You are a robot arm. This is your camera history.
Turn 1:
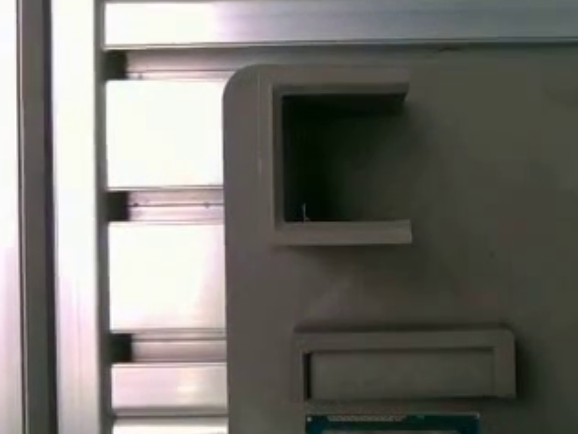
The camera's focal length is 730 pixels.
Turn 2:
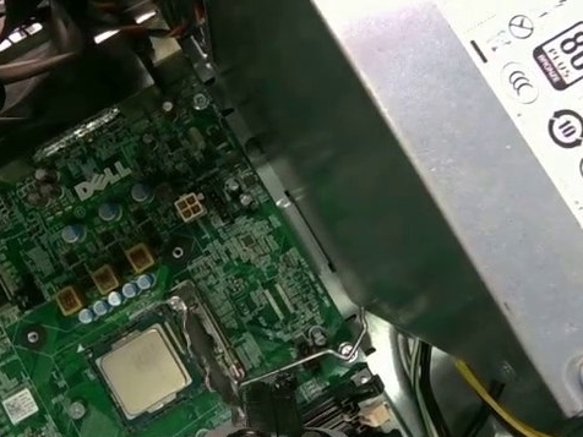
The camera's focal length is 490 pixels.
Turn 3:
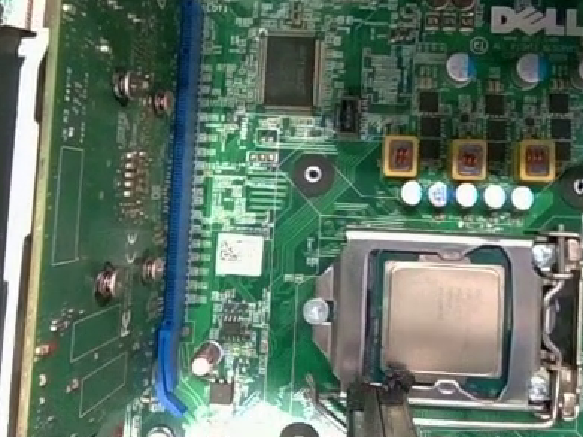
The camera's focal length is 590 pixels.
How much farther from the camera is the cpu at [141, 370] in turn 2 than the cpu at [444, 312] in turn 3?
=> 5.3 centimeters
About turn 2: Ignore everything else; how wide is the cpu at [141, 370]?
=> ~3.3 centimeters
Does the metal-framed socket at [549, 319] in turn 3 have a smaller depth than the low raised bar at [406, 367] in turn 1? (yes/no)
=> yes
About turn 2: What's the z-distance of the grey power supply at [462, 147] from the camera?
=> ~8.3 centimeters
